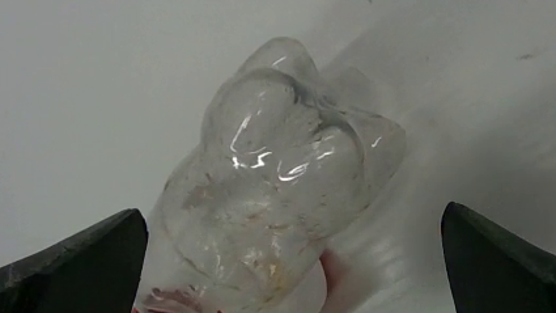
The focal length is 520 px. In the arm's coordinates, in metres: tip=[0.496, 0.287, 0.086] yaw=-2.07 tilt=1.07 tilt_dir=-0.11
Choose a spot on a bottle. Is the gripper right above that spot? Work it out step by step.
Bottle: pixel (287, 164)
Where the gripper would land: (299, 220)
Offset right in the picture ≈ 0.002 m
Offset up in the picture ≈ 0.016 m
Picture right, in the arm's axes = (cos(yaw), sin(yaw)) = (cos(-2.07), sin(-2.07)) = (-0.479, -0.878)
Picture up, in the arm's axes = (-sin(yaw), cos(yaw)) = (0.878, -0.479)
Move = offset right · picture right + offset up · picture up = 0.002 · (-0.479, -0.878) + 0.016 · (0.878, -0.479) = (0.013, -0.009) m
Goal = tip + move = (0.496, 0.287) + (0.013, -0.009) = (0.509, 0.278) m
Distance to move = √(0.013² + (-0.009)²) = 0.016 m
Lined up (within 0.02 m)? 0.016 < 0.02, so yes
